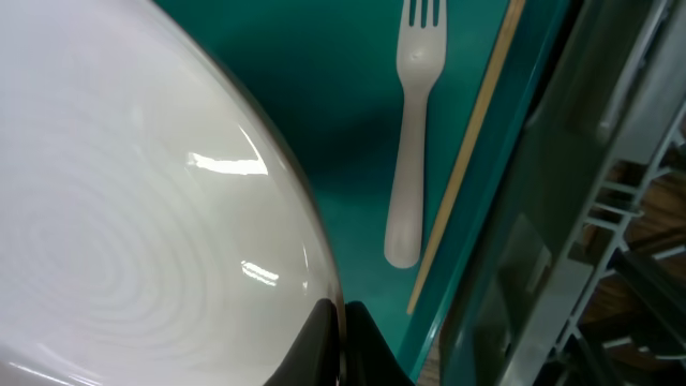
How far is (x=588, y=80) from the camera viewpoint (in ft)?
0.37

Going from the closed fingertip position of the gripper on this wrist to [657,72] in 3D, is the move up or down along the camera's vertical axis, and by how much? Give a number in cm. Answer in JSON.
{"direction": "up", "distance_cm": 6.2}

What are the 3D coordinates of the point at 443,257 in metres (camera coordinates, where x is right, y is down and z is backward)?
(0.060, 0.039, -0.203)

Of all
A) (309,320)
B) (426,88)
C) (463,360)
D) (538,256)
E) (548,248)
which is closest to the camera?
(309,320)

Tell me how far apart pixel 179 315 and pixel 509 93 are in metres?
0.17

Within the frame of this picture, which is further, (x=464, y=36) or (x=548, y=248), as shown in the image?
(x=464, y=36)

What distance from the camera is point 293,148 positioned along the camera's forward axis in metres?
0.22

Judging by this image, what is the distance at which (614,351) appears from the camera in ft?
0.59

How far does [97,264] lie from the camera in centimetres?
11.4

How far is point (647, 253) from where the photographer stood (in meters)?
0.16

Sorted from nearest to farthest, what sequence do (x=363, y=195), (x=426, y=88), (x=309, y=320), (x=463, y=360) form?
(x=309, y=320), (x=463, y=360), (x=426, y=88), (x=363, y=195)

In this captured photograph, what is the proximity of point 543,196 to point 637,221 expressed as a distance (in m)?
0.09

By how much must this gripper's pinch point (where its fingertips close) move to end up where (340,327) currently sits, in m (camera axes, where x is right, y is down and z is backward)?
(0.000, -0.003, 0.012)

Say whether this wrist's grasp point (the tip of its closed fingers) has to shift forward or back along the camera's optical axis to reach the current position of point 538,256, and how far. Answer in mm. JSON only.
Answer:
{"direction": "forward", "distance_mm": 35}

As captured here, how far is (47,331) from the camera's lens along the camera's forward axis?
0.13 m

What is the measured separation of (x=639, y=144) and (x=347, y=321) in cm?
8.2

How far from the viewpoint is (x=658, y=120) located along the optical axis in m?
0.08

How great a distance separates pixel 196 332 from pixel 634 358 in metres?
0.22

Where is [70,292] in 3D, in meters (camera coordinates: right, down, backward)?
(-0.094, 0.035, -0.120)

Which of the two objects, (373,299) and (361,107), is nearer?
(361,107)

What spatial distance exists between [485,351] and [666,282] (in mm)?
78

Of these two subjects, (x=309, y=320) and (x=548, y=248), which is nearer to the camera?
(x=309, y=320)

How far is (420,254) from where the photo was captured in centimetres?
21.2

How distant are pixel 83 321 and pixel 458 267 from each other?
0.17m

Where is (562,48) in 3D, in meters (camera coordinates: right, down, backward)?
(0.100, -0.064, -0.155)

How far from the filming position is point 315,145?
21.7cm

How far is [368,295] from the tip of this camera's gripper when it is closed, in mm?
144
